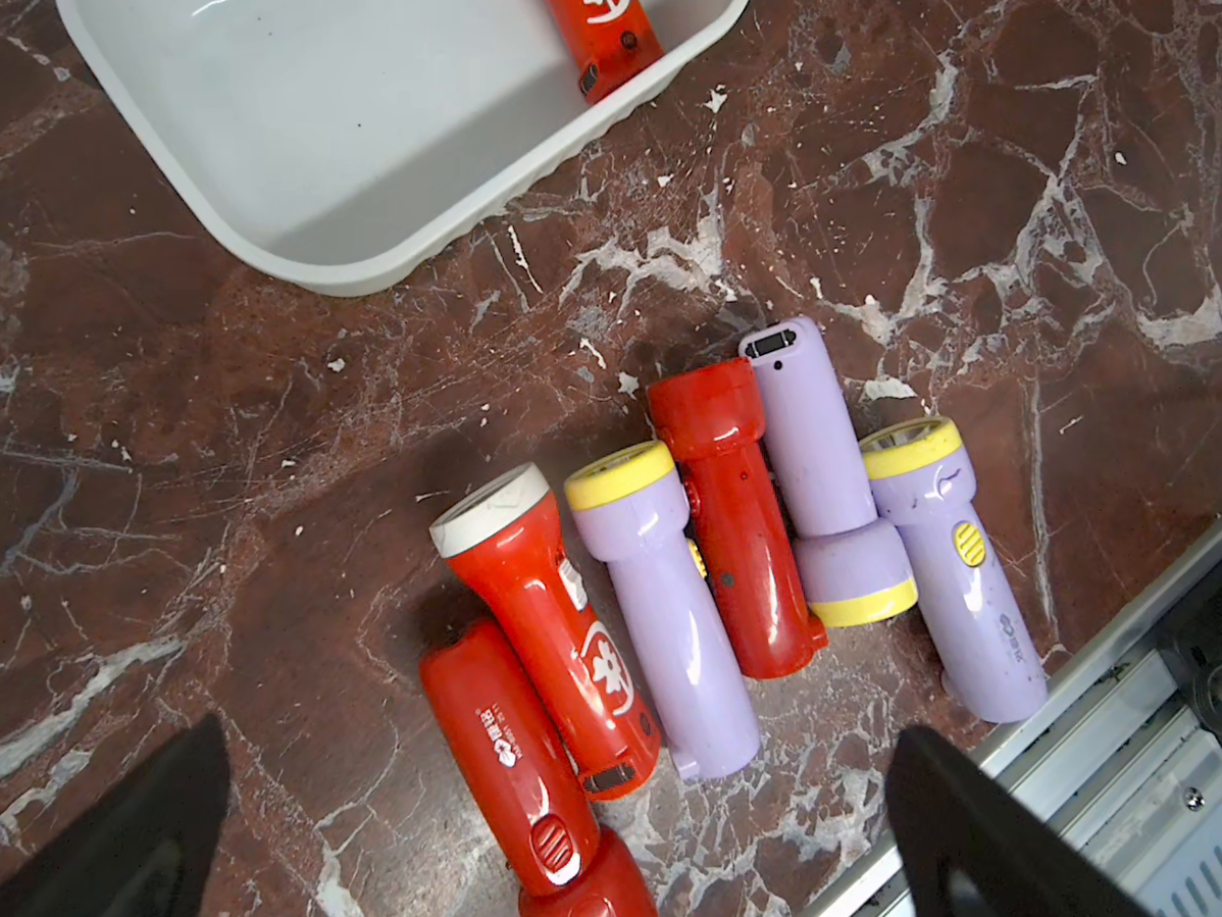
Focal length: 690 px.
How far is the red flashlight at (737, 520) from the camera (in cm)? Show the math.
Actual size ≈ 11.9 cm
Endpoints: (695, 371), (781, 676)
Apparent size = √((781 - 695)² + (676 - 371)²) = 317 px
Depth = focal length × actual size / apparent size = 690 × 11.9 / 317 = 25.9 cm
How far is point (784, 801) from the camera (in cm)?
29.8
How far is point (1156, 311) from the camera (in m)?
0.38
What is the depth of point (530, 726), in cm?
24.8
